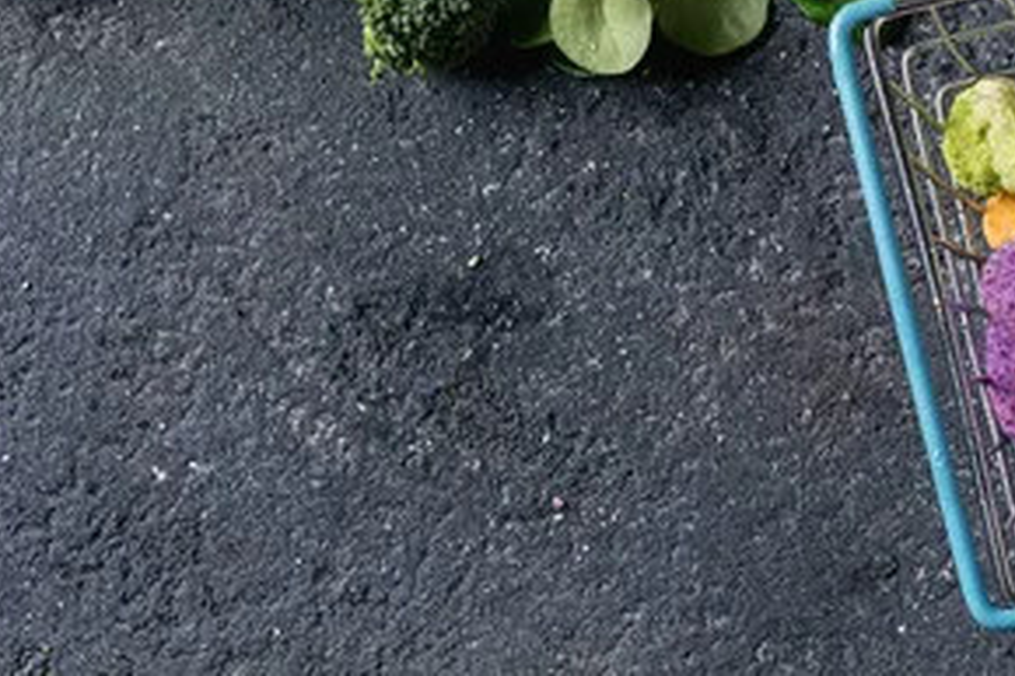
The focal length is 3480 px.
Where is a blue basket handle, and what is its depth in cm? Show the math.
Position in the image: (908, 316)
Edges: (838, 15), (985, 625)
Apparent span = √((985 - 838)² + (625 - 15)²) = 627 px
Physical span ≈ 15.0 cm
Distance = focal length · physical span / apparent span = 3480 · 15.0 / 627 = 83.3 cm
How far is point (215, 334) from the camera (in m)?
0.941
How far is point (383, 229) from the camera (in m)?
0.937
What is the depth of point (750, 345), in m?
0.925
